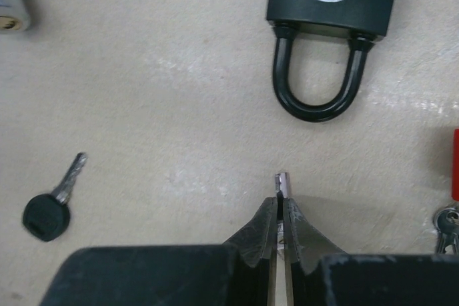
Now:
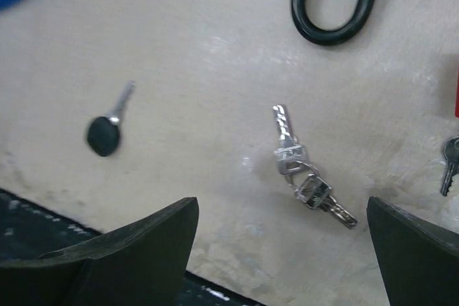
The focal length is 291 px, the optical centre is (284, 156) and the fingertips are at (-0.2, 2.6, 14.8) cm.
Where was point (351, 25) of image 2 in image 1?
[337, 102]
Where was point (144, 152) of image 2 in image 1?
[99, 233]
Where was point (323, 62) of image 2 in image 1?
[308, 135]
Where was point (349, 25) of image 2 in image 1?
[335, 101]
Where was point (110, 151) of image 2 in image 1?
[55, 234]
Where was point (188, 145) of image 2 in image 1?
[157, 223]
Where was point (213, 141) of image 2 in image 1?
[187, 218]
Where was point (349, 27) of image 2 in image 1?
[336, 104]
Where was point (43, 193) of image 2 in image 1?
out of view
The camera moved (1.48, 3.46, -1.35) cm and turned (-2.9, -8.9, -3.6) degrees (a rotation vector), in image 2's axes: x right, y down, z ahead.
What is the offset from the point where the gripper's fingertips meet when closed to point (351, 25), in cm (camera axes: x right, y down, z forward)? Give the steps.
Same point in image 1: (337, 102)
Lens distortion: small
Without the rotation = (337, 102) rotated by (2.9, 8.9, 3.6) degrees = (390, 89)
Shift in y = 89 - 25 = 64 px
Pixels from centre = 89 - 156 = -67 px
Depth = (focal length * move down - pixels from centre * move ahead) / shift = (291 * 3.46 - (-67) * (-1.35)) / 64 = (1006.86 - 90.45) / 64 = 916.41 / 64 = 14.3 cm
Right of the camera = (x - centre x) * depth / focal length = (351 - 284) * 14.3 / 291 = 3.3 cm
Down from the camera = (y - centre y) * depth / focal length = (25 - 156) * 14.3 / 291 = -6.4 cm
From the fingertips = (right, down, depth) - fingertips = (3.3, -6.4, 14.3) - (-0.2, 2.6, 14.8) = (3.5, -9.0, -0.5) cm
Is that point where the fingertips would close? no
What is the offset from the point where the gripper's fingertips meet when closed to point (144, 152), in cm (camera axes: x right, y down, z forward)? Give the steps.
Same point in image 1: (99, 233)
Lens distortion: small
Without the rotation = (99, 233) rotated by (2.9, 8.9, 3.6) degrees = (155, 203)
Shift in y = 203 - 152 = 51 px
Pixels from centre = 203 - 156 = 47 px
Depth = (focal length * move down - pixels from centre * move ahead) / shift = (291 * 3.46 - 47 * (-1.35)) / 51 = (1006.86 - (-63.45)) / 51 = 1070.31 / 51 = 21.0 cm
Right of the camera = (x - centre x) * depth / focal length = (144 - 284) * 21.0 / 291 = -10.1 cm
Down from the camera = (y - centre y) * depth / focal length = (152 - 156) * 21.0 / 291 = -0.3 cm
From the fingertips = (right, down, depth) - fingertips = (-10.1, -0.3, 21.0) - (-0.2, 2.6, 14.8) = (-9.9, -2.9, 6.2) cm
Is that point where the fingertips would close? no
